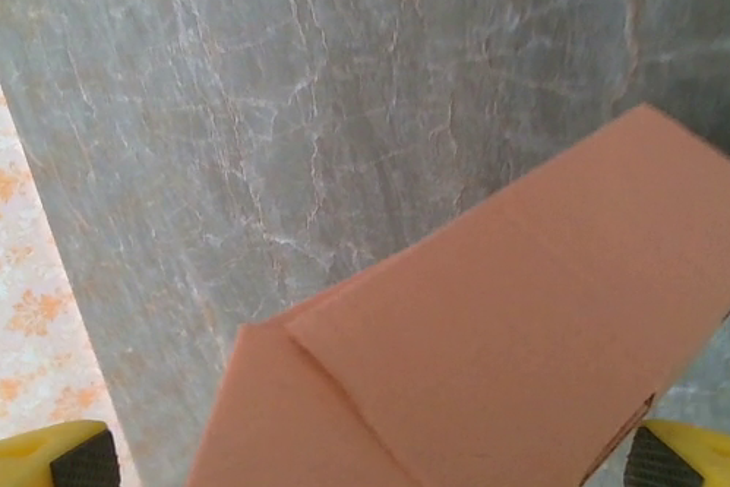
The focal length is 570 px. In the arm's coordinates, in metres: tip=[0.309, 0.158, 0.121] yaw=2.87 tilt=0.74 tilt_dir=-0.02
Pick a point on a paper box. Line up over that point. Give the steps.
Paper box: at (524, 323)
Spot straight below the gripper: (624, 192)
Gap right in the image ≈ 0.012 m, ignoring height (the point only appears left of the landing spot because of the viewpoint)
Gap up in the image ≈ 0.018 m, ignoring height (the point only appears below the landing spot because of the viewpoint)
Image right, in the arm's axes = (cos(yaw), sin(yaw)) = (cos(2.87), sin(2.87)) = (-0.963, 0.268)
Image up, in the arm's axes = (-sin(yaw), cos(yaw)) = (-0.268, -0.963)
Move = gap right × image right + gap up × image up = 0.012 × (-0.963, 0.268) + 0.018 × (-0.268, -0.963) = (-0.016, -0.014) m
Target = tip + move = (0.309, 0.158) + (-0.016, -0.014) = (0.293, 0.144) m
Distance to move = √((-0.016)² + (-0.014)²) = 0.021 m
Lined up before the move (within 0.02 m)? 0.021 ≥ 0.02, so no
